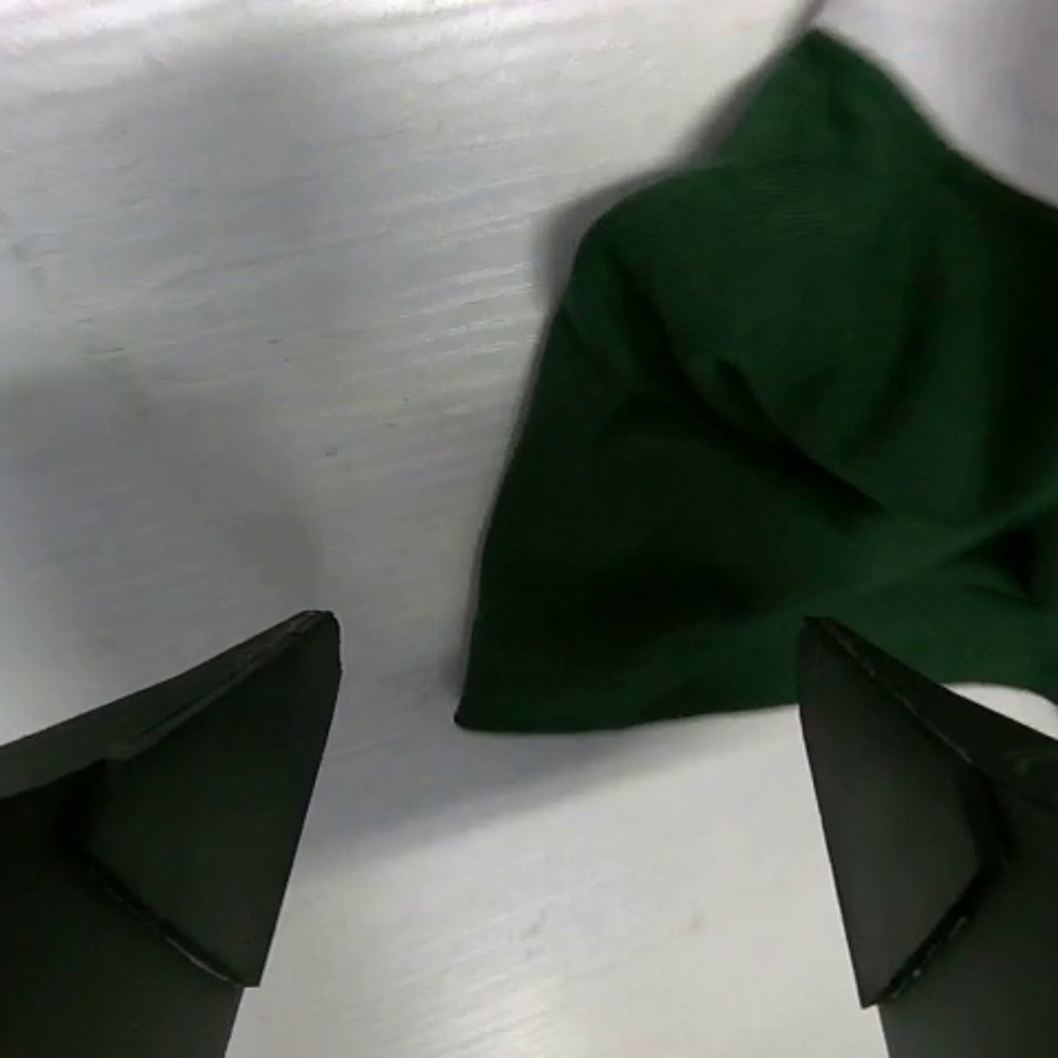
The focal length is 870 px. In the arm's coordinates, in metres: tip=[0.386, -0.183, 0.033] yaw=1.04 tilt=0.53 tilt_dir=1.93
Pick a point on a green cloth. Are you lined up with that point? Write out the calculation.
Green cloth: at (858, 386)
Spot straight below the gripper: (546, 607)
Offset right in the image ~ 0.044 m
Offset up in the image ~ 0.043 m
Image right, in the arm's axes = (cos(yaw), sin(yaw)) = (cos(1.04), sin(1.04)) = (0.506, 0.862)
Image up, in the arm's axes = (-sin(yaw), cos(yaw)) = (-0.862, 0.506)
Move = offset right * image right + offset up * image up = 0.044 * (0.506, 0.862) + 0.043 * (-0.862, 0.506) = (-0.015, 0.060) m
New position = tip + move = (0.386, -0.183) + (-0.015, 0.060) = (0.371, -0.123) m
Distance to move = sqrt((-0.015)**2 + 0.060**2) = 0.062 m
Lined up (within 0.02 m)? 0.062 >= 0.02, so no
